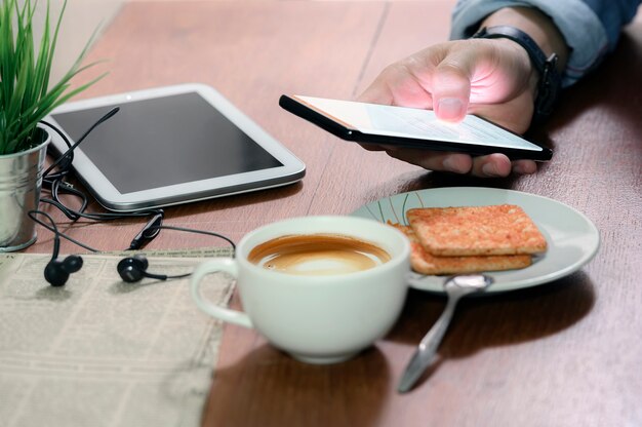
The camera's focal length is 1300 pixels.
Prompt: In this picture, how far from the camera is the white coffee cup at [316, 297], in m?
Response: Approximately 0.627 metres.

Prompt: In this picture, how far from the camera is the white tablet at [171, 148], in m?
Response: Approximately 0.929 metres.

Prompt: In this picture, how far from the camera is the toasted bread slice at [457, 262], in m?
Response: Approximately 0.714 metres.

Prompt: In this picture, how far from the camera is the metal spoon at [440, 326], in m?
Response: Approximately 0.677 metres.

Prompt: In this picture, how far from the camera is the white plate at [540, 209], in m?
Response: Approximately 0.791 metres.

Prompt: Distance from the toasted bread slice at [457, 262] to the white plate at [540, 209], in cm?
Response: I get 10.1 centimetres.

